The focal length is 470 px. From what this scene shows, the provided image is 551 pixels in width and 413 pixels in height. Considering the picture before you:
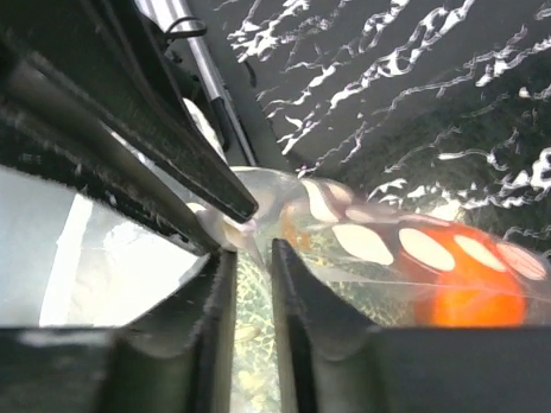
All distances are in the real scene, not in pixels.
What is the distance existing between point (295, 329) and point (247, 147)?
41.3cm

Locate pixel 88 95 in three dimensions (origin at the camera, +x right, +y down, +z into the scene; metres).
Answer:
(-0.036, -0.021, 0.087)

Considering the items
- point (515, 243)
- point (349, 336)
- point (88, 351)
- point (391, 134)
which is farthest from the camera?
point (391, 134)

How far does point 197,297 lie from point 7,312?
2.048 ft

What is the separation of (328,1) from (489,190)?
263 mm

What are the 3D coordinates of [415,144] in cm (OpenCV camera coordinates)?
(11.8, -5.3, 39.5)

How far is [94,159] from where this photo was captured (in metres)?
0.10

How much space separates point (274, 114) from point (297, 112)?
26 mm

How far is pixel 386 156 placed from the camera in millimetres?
405

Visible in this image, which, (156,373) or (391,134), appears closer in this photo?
(156,373)

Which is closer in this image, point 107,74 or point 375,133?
point 107,74

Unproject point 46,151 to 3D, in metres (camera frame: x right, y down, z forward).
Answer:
(-0.045, -0.011, 0.089)

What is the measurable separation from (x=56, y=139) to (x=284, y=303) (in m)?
0.06

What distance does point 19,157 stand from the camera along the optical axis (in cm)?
8.7

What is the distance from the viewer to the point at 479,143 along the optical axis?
14.53 inches

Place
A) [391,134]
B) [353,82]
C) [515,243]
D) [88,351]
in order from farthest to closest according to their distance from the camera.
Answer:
[353,82]
[391,134]
[515,243]
[88,351]

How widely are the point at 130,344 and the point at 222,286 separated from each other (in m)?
0.06

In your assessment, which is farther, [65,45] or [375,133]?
[375,133]

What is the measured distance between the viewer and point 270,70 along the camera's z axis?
49.7 cm

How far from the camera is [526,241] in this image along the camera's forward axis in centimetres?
33.5

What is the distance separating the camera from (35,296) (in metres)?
0.59

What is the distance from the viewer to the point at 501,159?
0.36 metres

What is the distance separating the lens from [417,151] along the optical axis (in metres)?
0.39
